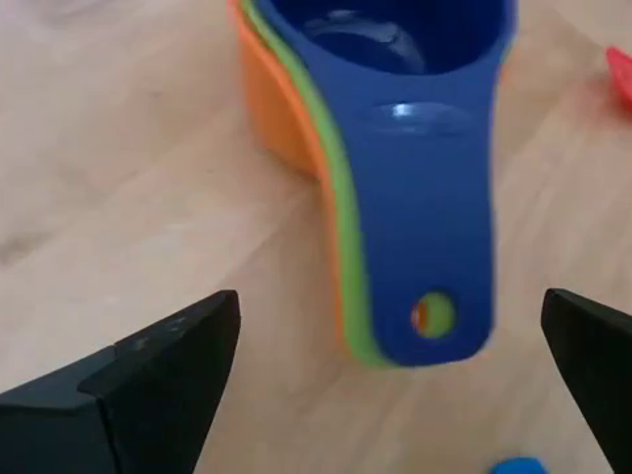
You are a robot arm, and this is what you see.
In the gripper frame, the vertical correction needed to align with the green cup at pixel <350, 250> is 1 inch up.
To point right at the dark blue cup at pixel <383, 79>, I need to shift 0 inches left and 2 inches up.
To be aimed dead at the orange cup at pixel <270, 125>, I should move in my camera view up.
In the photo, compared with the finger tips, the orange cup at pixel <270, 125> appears higher.
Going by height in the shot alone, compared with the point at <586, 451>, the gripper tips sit higher.
